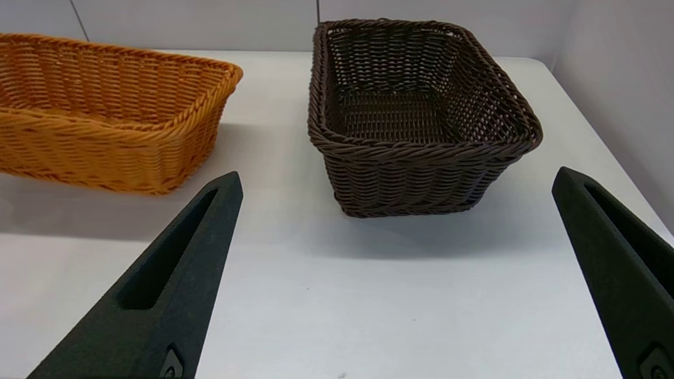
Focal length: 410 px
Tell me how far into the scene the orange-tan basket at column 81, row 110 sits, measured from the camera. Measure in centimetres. 53.0 cm
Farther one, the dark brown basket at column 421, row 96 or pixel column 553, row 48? pixel column 553, row 48
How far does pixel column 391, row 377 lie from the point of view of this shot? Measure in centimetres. 26.6 cm
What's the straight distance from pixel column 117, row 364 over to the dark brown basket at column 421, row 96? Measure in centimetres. 55.3 cm
